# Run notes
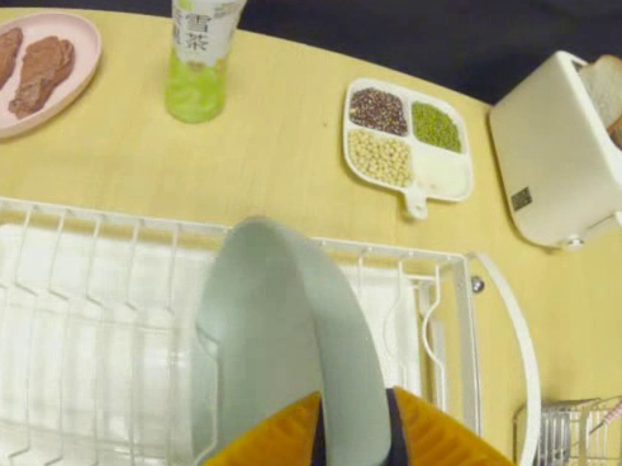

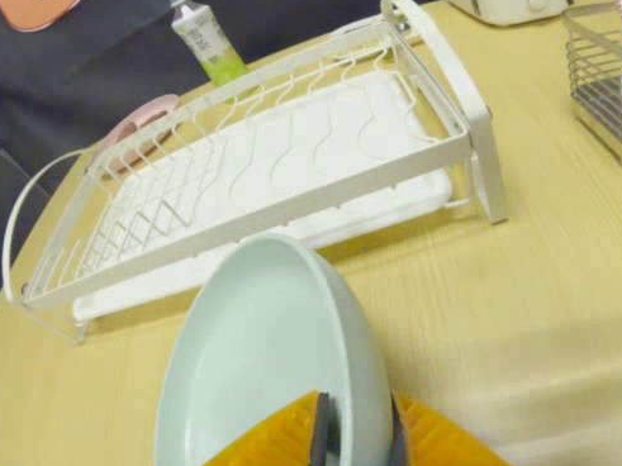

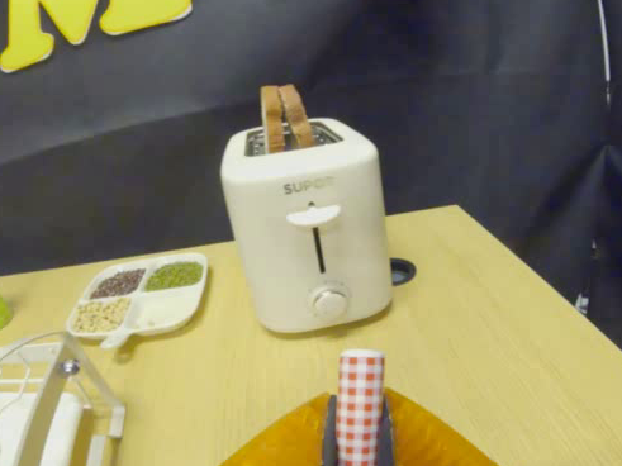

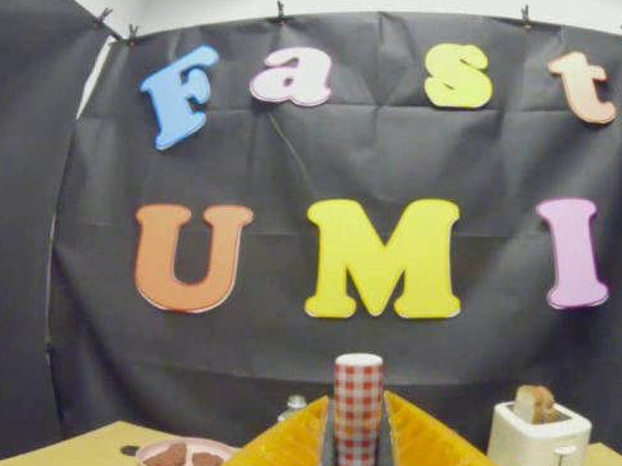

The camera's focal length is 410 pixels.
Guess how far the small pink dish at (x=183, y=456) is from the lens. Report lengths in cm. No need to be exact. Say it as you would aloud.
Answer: Sixty-four centimetres
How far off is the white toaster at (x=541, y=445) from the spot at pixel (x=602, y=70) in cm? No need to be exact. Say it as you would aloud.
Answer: One hundred eighteen centimetres
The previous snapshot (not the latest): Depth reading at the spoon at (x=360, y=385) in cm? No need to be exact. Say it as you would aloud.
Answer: Eleven centimetres
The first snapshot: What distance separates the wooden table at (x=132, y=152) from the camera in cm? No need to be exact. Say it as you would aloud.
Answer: Thirty-five centimetres
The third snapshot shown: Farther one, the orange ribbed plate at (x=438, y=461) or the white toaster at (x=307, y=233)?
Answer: The white toaster
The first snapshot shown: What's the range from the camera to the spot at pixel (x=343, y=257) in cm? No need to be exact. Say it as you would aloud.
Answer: Thirty-six centimetres
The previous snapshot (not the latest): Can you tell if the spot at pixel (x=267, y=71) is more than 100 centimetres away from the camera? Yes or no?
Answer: No
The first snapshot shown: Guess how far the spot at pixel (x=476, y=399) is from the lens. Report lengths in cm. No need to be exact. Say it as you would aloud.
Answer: Twenty-six centimetres
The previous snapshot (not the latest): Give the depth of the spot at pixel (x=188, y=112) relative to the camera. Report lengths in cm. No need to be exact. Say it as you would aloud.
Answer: Fifty-four centimetres
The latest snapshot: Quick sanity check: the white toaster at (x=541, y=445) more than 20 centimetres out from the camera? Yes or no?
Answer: Yes
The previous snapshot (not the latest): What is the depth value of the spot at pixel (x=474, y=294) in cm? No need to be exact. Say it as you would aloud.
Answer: Thirty-six centimetres
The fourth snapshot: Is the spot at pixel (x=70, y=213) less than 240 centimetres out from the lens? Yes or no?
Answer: Yes
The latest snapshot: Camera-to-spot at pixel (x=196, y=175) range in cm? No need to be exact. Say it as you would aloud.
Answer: One hundred centimetres
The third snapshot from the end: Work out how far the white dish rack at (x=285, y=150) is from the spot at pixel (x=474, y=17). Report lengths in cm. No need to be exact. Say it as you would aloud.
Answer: Thirty-nine centimetres
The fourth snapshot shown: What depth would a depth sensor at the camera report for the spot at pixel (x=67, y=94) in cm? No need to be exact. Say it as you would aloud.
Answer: One hundred centimetres
